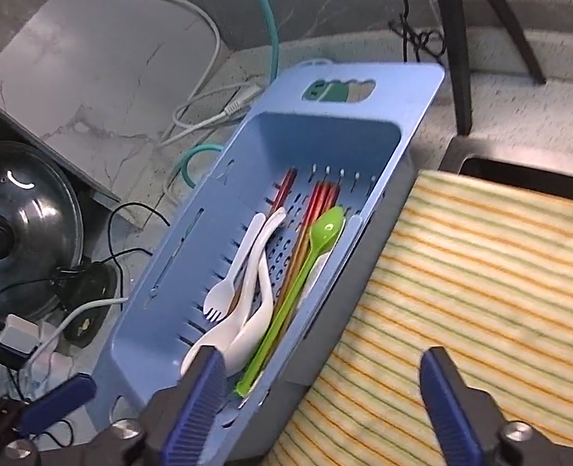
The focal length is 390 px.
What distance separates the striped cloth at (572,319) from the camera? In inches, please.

approximately 6.7 inches

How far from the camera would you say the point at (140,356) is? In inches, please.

approximately 12.7 inches

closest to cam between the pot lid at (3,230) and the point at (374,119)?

the point at (374,119)

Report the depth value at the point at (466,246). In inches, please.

approximately 9.0 inches

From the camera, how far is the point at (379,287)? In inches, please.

approximately 9.8 inches

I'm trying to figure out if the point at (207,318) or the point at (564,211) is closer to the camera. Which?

the point at (564,211)

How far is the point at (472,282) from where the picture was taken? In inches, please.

approximately 8.5 inches

